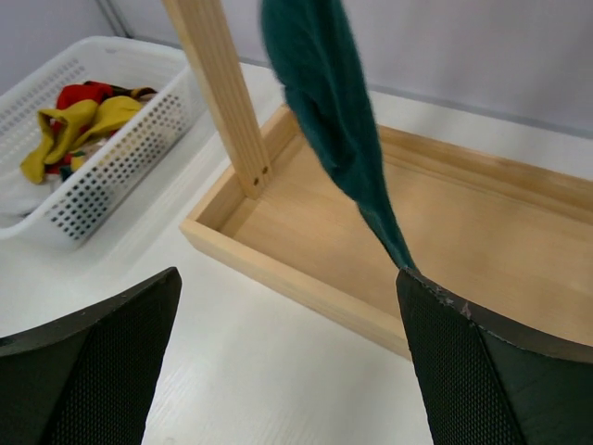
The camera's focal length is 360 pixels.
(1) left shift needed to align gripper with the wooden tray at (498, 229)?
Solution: no
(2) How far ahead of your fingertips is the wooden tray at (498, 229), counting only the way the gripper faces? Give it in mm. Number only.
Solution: 172
